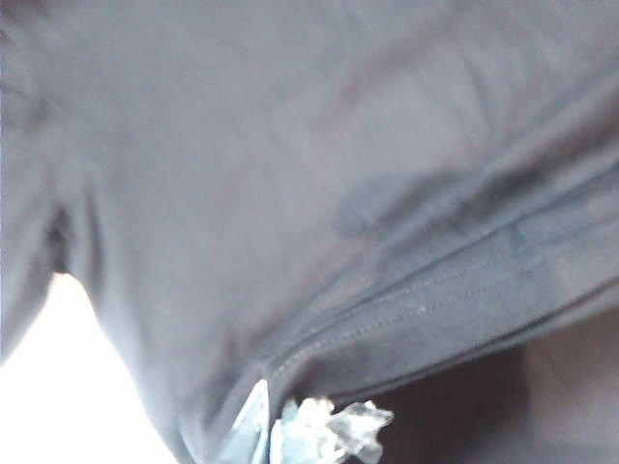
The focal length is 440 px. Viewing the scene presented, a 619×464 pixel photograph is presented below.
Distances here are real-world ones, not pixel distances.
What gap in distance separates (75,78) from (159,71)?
2.03 inches

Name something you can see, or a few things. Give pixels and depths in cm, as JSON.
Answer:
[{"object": "dark fabric", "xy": [291, 174], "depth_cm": 20.1}]

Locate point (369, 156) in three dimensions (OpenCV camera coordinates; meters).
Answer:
(0.023, -0.034, 0.195)

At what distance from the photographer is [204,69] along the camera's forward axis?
0.226 metres

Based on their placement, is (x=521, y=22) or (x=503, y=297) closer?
(x=503, y=297)

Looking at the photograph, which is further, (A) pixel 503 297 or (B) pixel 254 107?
(B) pixel 254 107

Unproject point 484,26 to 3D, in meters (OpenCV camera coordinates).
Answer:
(0.075, -0.093, 0.199)

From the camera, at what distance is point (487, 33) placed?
198mm

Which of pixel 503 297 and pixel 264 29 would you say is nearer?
pixel 503 297

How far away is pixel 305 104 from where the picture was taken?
209mm

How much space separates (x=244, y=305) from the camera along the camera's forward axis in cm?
18.7

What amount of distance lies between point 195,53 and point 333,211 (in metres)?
0.116

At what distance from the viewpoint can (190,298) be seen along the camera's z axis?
0.195 meters

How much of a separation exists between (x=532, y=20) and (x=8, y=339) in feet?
0.932

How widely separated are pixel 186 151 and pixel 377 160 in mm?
95

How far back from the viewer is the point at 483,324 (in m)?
0.131

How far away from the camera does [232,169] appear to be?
209 millimetres

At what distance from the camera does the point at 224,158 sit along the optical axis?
0.693 feet
